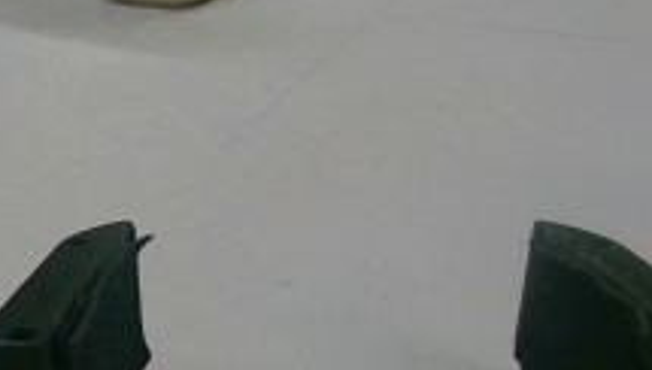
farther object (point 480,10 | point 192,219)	point 480,10
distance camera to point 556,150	23.3 cm
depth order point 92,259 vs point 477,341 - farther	point 477,341
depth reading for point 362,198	21.7 cm
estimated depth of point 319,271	19.1 cm
